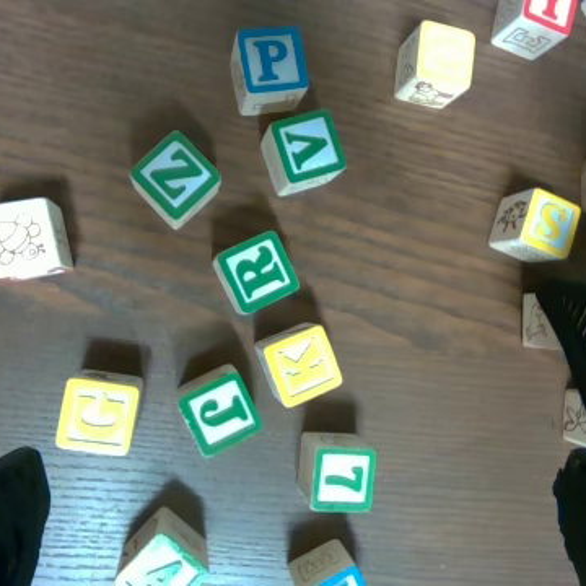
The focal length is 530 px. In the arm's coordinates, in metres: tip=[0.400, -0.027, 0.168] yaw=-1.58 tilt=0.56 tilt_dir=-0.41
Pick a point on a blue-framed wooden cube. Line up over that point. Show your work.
Blue-framed wooden cube: at (267, 62)
Where the gripper would land: (218, 384)
Error right in the image ≈ 0.020 m
Error up in the image ≈ 0.147 m
Image right, in the arm's axes = (cos(yaw), sin(yaw)) = (cos(-1.58), sin(-1.58)) = (-0.009, -1.000)
Image up, in the arm's axes = (-sin(yaw), cos(yaw)) = (1.000, -0.009)
Move = error right × image right + error up × image up = 0.020 × (-0.009, -1.000) + 0.147 × (1.000, -0.009) = (0.147, -0.021) m
New position = tip + move = (0.400, -0.027) + (0.147, -0.021) = (0.547, -0.048) m
Distance to move = √(0.147² + (-0.021)²) = 0.148 m
Lined up before the move (within 0.02 m)? 0.148 ≥ 0.02, so no
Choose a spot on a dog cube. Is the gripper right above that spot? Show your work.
Dog cube: at (336, 456)
Where the gripper would land: (218, 384)
Error right in the image ≈ 0.055 m
Error up in the image ≈ -0.034 m
Image right, in the arm's axes = (cos(yaw), sin(yaw)) = (cos(-1.58), sin(-1.58)) = (-0.009, -1.000)
Image up, in the arm's axes = (-sin(yaw), cos(yaw)) = (1.000, -0.009)
Move = error right × image right + error up × image up = 0.055 × (-0.009, -1.000) + (-0.034) × (1.000, -0.009) = (-0.034, -0.055) m
New position = tip + move = (0.400, -0.027) + (-0.034, -0.055) = (0.366, -0.082) m
Distance to move = √((-0.034)² + (-0.055)²) = 0.065 m
Lined up (within 0.02 m)? 0.065 ≥ 0.02, so no
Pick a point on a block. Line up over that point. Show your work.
Block: at (437, 51)
Where the gripper would land: (218, 384)
Error right in the image ≈ 0.105 m
Error up in the image ≈ 0.163 m
Image right, in the arm's axes = (cos(yaw), sin(yaw)) = (cos(-1.58), sin(-1.58)) = (-0.009, -1.000)
Image up, in the arm's axes = (-sin(yaw), cos(yaw)) = (1.000, -0.009)
Move = error right × image right + error up × image up = 0.105 × (-0.009, -1.000) + 0.163 × (1.000, -0.009) = (0.162, -0.106) m
New position = tip + move = (0.400, -0.027) + (0.162, -0.106) = (0.562, -0.133) m
Distance to move = √(0.162² + (-0.106)²) = 0.194 m
Lined up before the move (within 0.02 m)? 0.194 ≥ 0.02, so no
